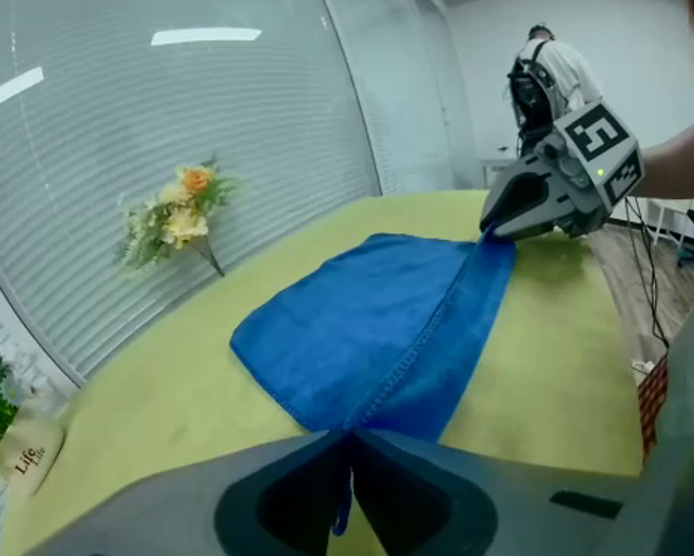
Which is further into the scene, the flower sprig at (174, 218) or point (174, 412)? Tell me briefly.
Probably the flower sprig at (174, 218).

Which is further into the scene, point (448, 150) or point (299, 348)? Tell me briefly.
Probably point (448, 150).

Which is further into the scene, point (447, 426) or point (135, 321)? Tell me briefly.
Probably point (135, 321).

